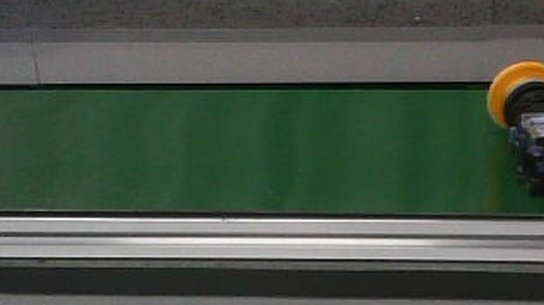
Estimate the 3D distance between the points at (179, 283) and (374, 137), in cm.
12.5
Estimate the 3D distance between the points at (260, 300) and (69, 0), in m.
0.36
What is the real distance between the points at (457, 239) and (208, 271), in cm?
14.7
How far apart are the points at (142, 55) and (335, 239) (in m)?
0.39
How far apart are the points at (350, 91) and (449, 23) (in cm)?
21.4
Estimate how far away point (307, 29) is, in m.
0.68
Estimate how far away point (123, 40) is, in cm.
68.8
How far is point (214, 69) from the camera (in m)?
0.69
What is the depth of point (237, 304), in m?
0.41
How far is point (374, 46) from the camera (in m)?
0.69
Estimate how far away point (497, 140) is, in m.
0.42
